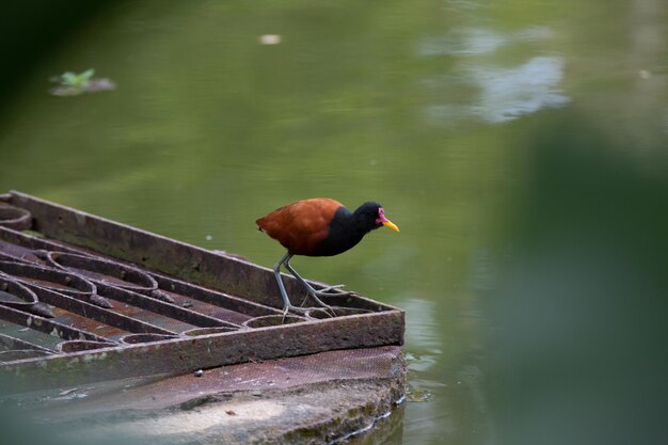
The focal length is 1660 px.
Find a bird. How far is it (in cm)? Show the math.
Position in the image: (318, 236)
Endpoints: (273, 267), (379, 204)
Apparent size = √((379 - 273)² + (267 - 204)²) = 123 px
True size ≈ 16.5 cm
Distance from the camera = focal length × true size / apparent size = 1660 × 16.5 / 123 = 222.7 cm
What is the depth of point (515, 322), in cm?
102.2
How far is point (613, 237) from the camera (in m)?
1.002
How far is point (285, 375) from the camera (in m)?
2.109
